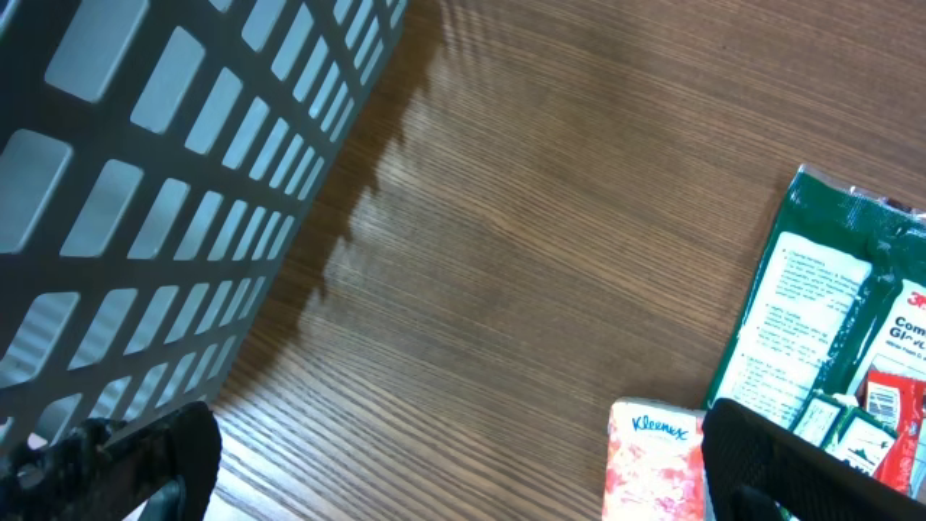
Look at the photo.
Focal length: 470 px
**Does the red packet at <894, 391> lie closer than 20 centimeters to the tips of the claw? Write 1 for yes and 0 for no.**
0

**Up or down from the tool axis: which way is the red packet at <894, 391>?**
down

